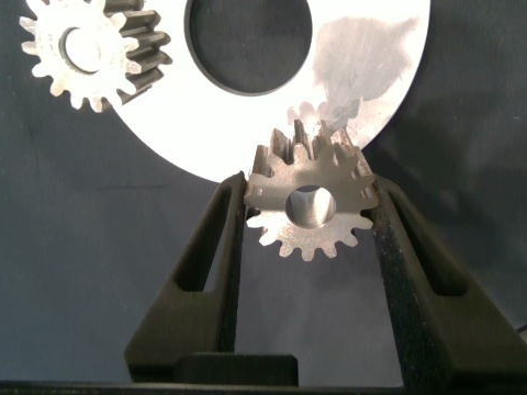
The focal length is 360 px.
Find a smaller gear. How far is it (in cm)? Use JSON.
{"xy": [309, 209], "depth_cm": 12.0}
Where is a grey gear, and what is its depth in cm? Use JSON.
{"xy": [90, 49], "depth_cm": 11.9}
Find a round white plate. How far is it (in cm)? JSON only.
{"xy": [366, 66], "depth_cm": 14.5}
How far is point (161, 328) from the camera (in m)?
0.069
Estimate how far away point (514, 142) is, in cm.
16.2
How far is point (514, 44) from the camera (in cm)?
14.3
